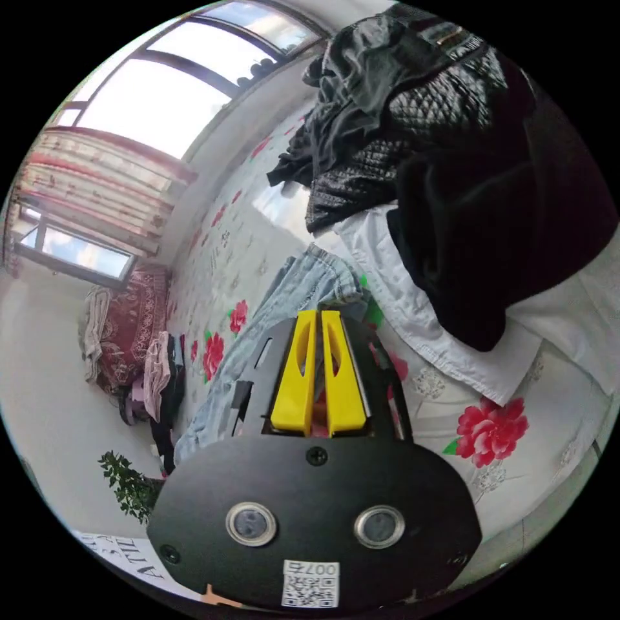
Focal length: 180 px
Can you tell if the white sheet at column 445, row 349 is more than 100 mm away from the camera? -> yep
depth of the spot at column 321, row 219
In mm, please. Leave out the unit. -> 343
How much more depth does the spot at column 147, row 279 have than the spot at column 269, row 278? In mm, please. Leave out the unit. -> 927
What is the depth value of the spot at column 174, row 415? In mm, please. Leave out the unit. -> 726
Work out how far the white sheet at column 445, row 349 is from the spot at column 405, row 367. In mm, please. Leave out the unit. -> 55
Estimate the distance that separates the spot at column 389, row 345 and the spot at column 321, row 219. In mm, please. Leave out the unit. -> 278
